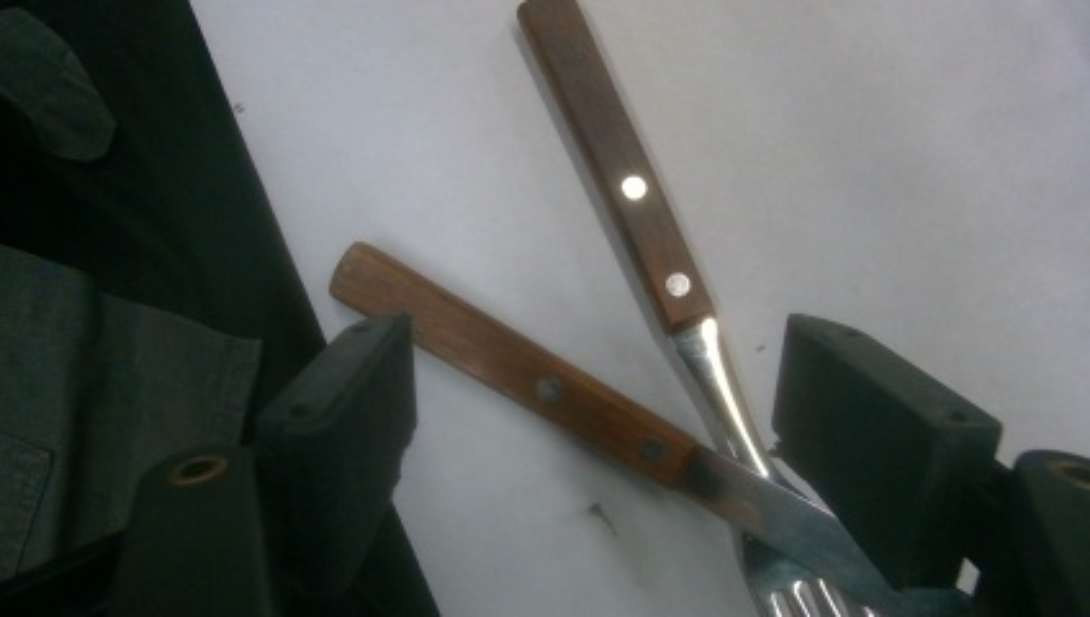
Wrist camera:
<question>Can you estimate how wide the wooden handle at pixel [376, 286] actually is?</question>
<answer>0.014 m</answer>
